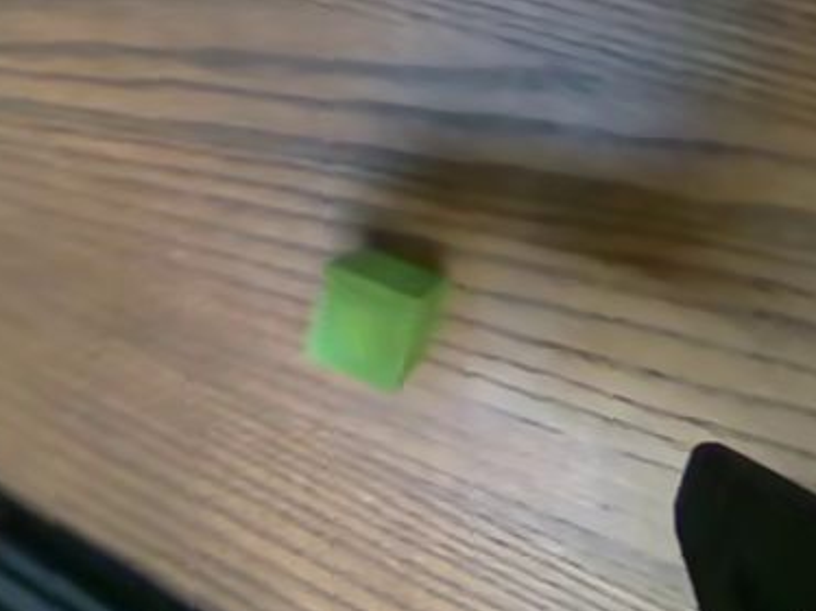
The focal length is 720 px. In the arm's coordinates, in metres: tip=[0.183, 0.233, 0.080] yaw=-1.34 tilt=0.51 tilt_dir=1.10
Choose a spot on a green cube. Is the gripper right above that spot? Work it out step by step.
Green cube: at (374, 317)
Going straight down, the gripper lands at: (481, 316)
Gap right in the image: about -0.021 m
Gap up in the image: about 0.003 m
Image right, in the arm's axes = (cos(yaw), sin(yaw)) = (cos(-1.34), sin(-1.34)) = (0.229, -0.973)
Image up, in the arm's axes = (-sin(yaw), cos(yaw)) = (0.973, 0.229)
Move = gap right * image right + gap up * image up = -0.021 * (0.229, -0.973) + 0.003 * (0.973, 0.229) = (-0.002, 0.021) m
New position = tip + move = (0.183, 0.233) + (-0.002, 0.021) = (0.181, 0.254) m
Distance to move = sqrt((-0.002)^2 + 0.021^2) = 0.021 m
Lined up (within 0.02 m)? 0.021 >= 0.02, so no
